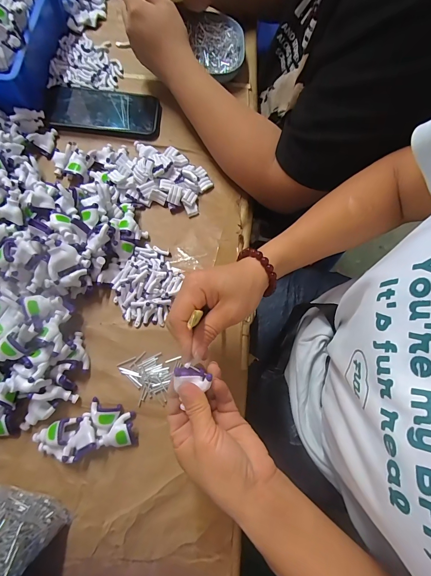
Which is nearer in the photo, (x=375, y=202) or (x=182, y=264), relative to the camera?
(x=375, y=202)

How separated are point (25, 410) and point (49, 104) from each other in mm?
445

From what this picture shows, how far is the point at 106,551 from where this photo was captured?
30.4cm

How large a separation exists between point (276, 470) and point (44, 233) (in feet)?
1.16

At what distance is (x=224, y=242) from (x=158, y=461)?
27.8 centimetres

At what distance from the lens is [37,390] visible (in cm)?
32.3

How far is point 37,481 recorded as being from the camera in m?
0.33

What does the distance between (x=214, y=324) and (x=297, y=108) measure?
0.27 m

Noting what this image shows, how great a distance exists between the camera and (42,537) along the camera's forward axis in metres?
0.28

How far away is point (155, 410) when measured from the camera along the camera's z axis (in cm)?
35.0

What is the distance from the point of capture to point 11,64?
15.96 inches

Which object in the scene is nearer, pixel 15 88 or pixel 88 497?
pixel 88 497

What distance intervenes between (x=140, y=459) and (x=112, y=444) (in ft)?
0.12

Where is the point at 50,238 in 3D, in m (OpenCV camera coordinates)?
(-0.190, -0.057, 0.349)

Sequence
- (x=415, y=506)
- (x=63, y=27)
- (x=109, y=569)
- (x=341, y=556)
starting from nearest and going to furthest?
(x=415, y=506), (x=341, y=556), (x=109, y=569), (x=63, y=27)

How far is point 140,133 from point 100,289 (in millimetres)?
254

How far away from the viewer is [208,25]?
0.54 metres

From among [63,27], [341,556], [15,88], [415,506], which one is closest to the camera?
[415,506]

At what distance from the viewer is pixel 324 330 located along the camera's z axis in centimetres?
35.1

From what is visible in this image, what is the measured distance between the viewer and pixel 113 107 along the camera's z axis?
47.8cm

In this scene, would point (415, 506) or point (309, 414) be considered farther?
point (309, 414)

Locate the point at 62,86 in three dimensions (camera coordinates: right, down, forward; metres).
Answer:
(-0.249, -0.326, 0.491)

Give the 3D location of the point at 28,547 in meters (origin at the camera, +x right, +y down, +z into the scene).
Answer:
(-0.165, 0.228, 0.267)
